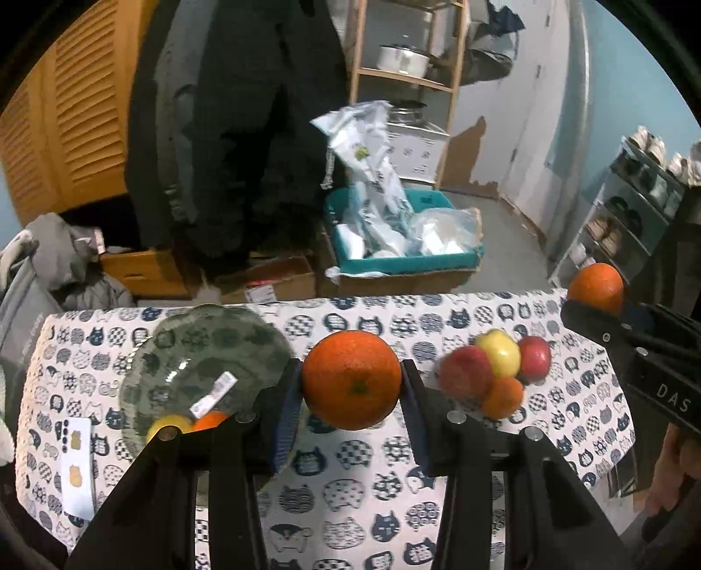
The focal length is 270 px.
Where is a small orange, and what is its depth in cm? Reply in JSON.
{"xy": [351, 372], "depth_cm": 9.9}
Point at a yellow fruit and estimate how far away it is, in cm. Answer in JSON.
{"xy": [500, 347], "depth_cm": 32.5}
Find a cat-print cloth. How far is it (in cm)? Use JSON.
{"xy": [354, 501], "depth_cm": 21.6}
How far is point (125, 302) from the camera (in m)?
0.679
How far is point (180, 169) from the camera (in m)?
0.408
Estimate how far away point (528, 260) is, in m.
1.248
